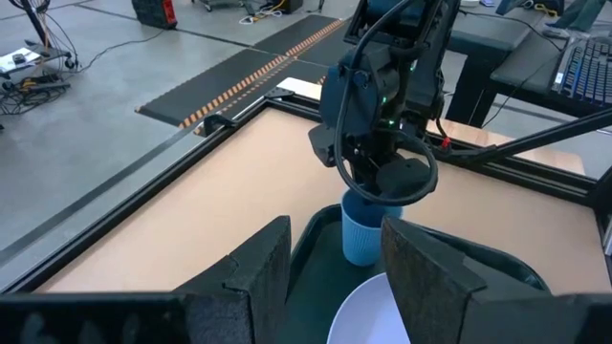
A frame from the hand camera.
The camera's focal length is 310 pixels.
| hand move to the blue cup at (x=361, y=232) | 0.064 m right, 0.170 m down, 0.286 m forward |
